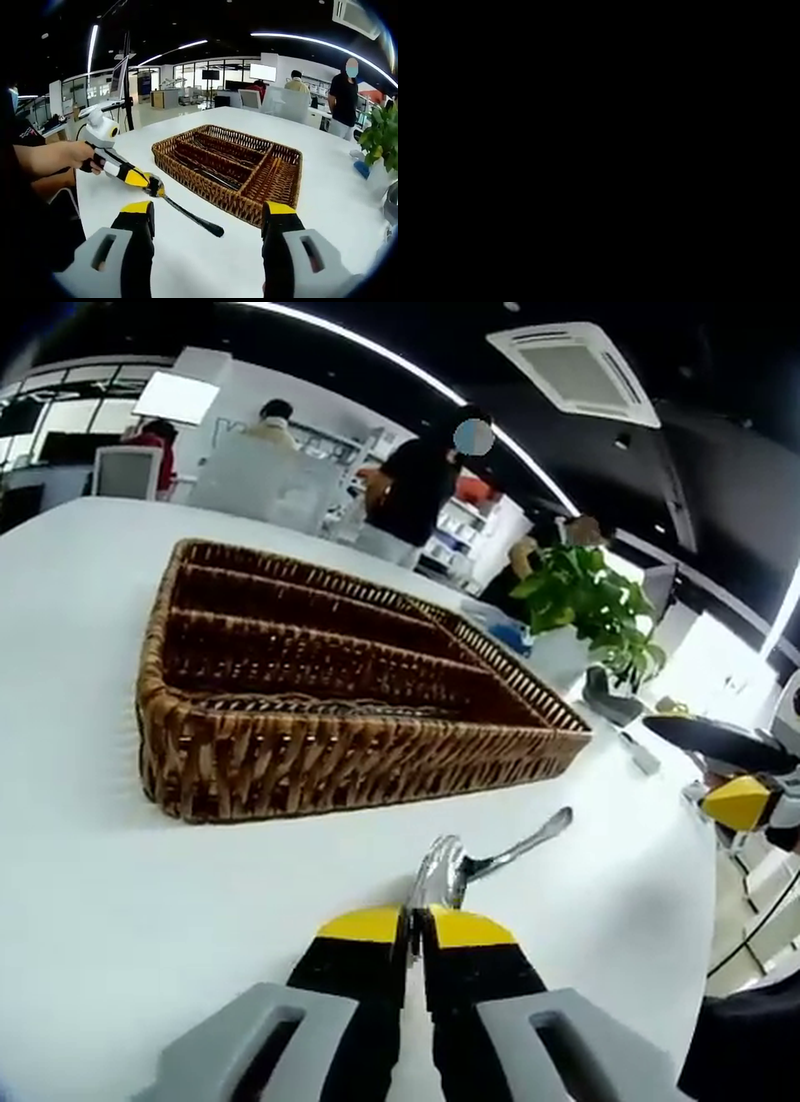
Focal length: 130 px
From the viewpoint of this photo, pixel x=100, y=181 is 251 millimeters away.
The distance from the camera to pixel x=184, y=147 is 370 millimeters.
With the basket near x=236, y=208 set to zero depth, pixel x=241, y=149 sits at 156 millimeters.
